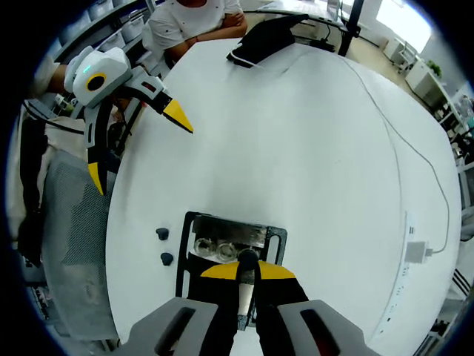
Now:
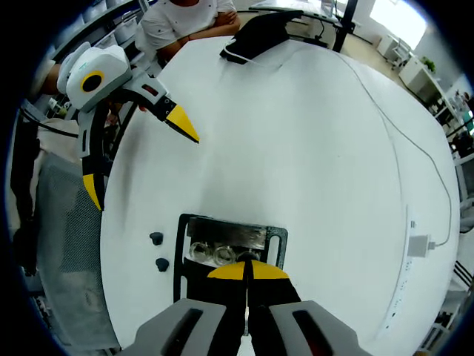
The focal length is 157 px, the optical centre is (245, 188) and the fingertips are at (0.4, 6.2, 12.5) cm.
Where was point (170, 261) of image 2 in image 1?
[175, 256]
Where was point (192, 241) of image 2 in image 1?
[197, 237]
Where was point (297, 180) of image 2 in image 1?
[298, 182]
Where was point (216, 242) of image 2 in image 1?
[219, 239]
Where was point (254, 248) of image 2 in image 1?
[254, 246]
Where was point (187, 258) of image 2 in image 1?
[191, 253]
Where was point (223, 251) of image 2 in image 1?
[225, 247]
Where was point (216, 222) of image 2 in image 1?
[220, 220]
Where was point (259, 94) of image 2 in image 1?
[264, 98]
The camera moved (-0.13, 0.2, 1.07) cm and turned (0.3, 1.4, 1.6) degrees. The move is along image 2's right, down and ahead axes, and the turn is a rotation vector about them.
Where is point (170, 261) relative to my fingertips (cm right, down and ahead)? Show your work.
In image 1: (175, 256)
Lens distortion: too large to triangulate
Estimated depth: about 18.0 cm
Right of the camera: about -10.2 cm
Down from the camera: about 9.9 cm
Offset = (right, down, depth) - fingertips = (-10.2, 9.9, 18.0) - (0.4, 6.2, 12.5) = (-10.6, 3.7, 5.5) cm
Is that point where the fingertips would close? no
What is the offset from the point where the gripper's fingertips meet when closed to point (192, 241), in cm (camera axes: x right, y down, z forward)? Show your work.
In image 1: (197, 237)
Lens distortion: small
With the camera's turn undone = (197, 237) rotated by (-0.3, -1.4, -1.6) degrees = (194, 240)
Shift in x = 194 - 192 = 2 px, too small to triangulate
Estimated depth: about 14.6 cm
Right of the camera: about -5.3 cm
Down from the camera: about 5.3 cm
Offset = (right, down, depth) - fingertips = (-5.3, 5.3, 14.6) - (0.4, 6.2, 12.5) = (-5.7, -0.9, 2.1) cm
Is that point where the fingertips would close? no
